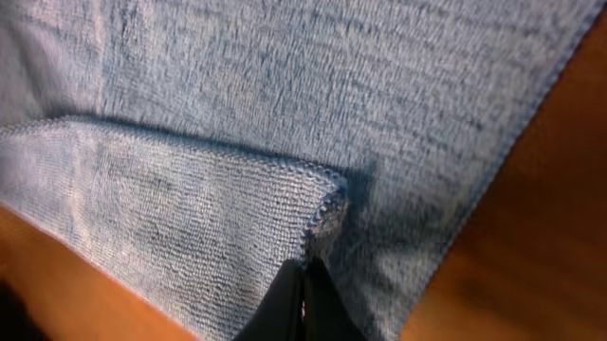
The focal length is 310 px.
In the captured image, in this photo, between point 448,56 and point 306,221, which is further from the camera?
point 306,221

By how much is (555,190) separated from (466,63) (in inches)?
1.47

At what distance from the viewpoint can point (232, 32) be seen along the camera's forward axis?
10.2 cm

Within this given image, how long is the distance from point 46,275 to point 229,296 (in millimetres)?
175

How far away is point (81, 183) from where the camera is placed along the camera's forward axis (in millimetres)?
156

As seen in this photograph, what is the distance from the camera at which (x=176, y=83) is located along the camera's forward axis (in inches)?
4.63

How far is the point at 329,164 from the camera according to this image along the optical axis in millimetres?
96

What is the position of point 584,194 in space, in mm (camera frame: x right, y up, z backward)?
(66, -6, -71)

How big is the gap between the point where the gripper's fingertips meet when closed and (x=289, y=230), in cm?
1.7

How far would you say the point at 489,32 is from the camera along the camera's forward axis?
7.1 cm

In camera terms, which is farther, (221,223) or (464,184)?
(221,223)

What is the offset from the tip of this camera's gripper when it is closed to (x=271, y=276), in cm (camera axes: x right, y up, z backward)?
(-1.0, -0.4, -1.6)

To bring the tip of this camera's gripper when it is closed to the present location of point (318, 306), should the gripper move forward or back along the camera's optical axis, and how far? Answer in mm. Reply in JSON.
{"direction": "back", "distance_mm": 31}

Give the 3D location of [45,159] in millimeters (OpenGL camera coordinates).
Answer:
(-141, 5, -168)

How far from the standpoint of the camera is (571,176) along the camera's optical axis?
71mm

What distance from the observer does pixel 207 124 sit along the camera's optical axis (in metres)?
0.115

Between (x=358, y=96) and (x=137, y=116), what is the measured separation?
0.097 metres

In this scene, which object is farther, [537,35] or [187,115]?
[187,115]

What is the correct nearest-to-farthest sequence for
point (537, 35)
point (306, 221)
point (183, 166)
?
1. point (537, 35)
2. point (306, 221)
3. point (183, 166)

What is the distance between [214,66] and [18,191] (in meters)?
0.170

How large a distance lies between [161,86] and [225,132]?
35 millimetres

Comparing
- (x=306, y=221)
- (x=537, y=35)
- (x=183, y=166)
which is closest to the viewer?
(x=537, y=35)

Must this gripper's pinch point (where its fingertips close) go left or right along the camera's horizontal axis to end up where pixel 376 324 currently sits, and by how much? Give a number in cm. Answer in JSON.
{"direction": "right", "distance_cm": 2.5}

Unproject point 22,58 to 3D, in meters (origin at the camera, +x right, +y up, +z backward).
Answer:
(-0.148, 0.059, -0.162)

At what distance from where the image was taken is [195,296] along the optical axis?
0.130 metres

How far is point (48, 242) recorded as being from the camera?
200 mm

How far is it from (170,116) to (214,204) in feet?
0.130
